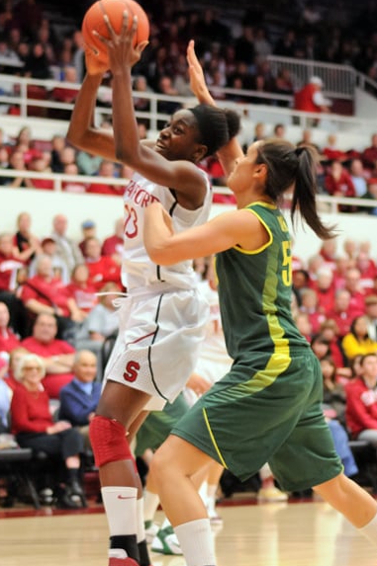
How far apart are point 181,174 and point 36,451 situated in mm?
4597

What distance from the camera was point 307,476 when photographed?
402cm

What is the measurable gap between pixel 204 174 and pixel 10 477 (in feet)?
15.6

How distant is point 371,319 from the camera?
11982 mm

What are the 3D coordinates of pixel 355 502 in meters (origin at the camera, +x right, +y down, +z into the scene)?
(0.66, 0.86, 4.09)

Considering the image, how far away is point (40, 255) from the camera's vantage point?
1039cm

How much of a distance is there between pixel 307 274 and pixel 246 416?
8.45m

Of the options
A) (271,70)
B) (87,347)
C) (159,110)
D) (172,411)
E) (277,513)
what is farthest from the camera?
(271,70)

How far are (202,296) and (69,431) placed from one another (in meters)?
4.03

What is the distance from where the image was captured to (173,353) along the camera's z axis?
14.2 feet

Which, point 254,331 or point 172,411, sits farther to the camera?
point 172,411

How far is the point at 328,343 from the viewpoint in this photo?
10347 mm

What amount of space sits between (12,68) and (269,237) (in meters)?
12.5

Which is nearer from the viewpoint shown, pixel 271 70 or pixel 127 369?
pixel 127 369

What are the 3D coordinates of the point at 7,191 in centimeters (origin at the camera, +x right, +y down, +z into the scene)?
(-211, -107, 1219)

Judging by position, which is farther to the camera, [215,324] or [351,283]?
[351,283]

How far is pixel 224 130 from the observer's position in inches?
175

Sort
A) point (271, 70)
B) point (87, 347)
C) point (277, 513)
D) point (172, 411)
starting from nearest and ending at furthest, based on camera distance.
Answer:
point (172, 411) < point (277, 513) < point (87, 347) < point (271, 70)

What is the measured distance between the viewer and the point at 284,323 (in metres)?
3.96

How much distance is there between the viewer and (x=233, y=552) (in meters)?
5.70

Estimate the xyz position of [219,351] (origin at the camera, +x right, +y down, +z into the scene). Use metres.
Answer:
(0.21, 0.47, 7.25)

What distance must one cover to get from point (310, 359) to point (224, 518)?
385 cm

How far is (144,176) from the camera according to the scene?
13.3ft
